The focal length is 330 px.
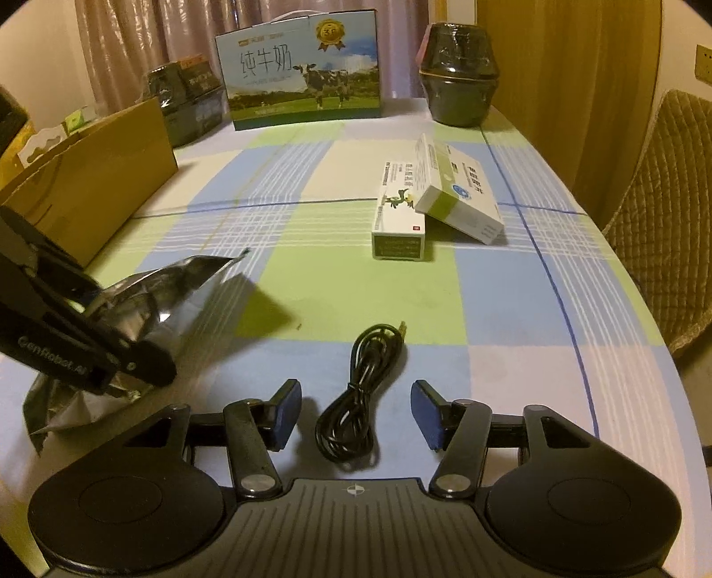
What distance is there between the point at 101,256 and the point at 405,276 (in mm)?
340

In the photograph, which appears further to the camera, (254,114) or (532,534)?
(254,114)

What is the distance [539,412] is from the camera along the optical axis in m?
0.081

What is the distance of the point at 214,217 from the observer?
32.3 centimetres

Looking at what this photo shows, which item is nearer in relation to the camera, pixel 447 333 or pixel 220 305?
pixel 447 333

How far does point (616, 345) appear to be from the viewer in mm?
174

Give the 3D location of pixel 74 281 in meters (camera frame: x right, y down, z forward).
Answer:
(-0.177, -0.017, 0.154)

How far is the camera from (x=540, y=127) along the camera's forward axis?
601 millimetres

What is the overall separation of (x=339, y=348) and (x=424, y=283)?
3.08 inches

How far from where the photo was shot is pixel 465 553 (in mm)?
39

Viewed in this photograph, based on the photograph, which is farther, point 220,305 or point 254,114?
point 254,114

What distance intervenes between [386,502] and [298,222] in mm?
276

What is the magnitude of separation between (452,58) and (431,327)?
42.6 centimetres

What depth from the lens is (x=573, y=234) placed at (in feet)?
0.860

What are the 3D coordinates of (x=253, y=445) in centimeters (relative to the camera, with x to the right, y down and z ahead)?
(-2.4, 3.3, 7.1)

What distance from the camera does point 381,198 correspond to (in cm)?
26.4

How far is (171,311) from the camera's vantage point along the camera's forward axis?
15.8 cm
